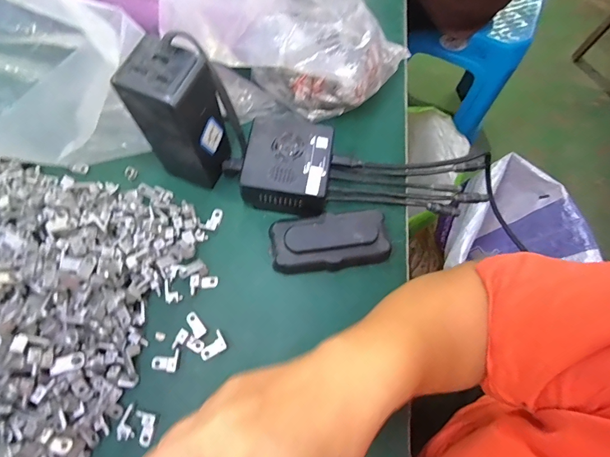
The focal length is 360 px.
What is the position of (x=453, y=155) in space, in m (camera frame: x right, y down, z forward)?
(0.208, -0.103, 0.513)

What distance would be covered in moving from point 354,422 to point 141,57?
265 millimetres

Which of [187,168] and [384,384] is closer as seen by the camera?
[384,384]

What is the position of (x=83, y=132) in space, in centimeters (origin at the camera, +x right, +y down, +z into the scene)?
(-18.9, -8.2, 29.6)

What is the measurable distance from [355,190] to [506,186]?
15.02 inches

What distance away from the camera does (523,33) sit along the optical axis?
775mm

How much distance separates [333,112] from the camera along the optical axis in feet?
1.26

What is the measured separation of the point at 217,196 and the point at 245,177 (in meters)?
0.06

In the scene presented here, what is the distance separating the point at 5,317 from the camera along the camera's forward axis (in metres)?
0.24

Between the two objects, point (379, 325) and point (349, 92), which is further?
point (349, 92)

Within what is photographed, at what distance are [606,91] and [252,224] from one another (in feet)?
4.79

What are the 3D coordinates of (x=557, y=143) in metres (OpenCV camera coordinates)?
(0.949, -0.321, 1.394)

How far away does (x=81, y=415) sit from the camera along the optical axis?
0.868 feet

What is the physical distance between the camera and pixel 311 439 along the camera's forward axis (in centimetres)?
16.7

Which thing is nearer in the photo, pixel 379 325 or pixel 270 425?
pixel 270 425

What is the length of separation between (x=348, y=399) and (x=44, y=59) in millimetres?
393

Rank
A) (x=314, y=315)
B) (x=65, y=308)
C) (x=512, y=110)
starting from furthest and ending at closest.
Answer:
(x=512, y=110)
(x=314, y=315)
(x=65, y=308)

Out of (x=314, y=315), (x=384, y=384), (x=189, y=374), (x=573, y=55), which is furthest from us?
(x=573, y=55)

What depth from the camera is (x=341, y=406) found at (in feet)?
0.60

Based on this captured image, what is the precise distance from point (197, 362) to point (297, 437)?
16.0 cm

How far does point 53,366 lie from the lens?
25.1 cm

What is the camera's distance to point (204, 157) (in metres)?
0.31

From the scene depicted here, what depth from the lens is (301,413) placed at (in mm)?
174
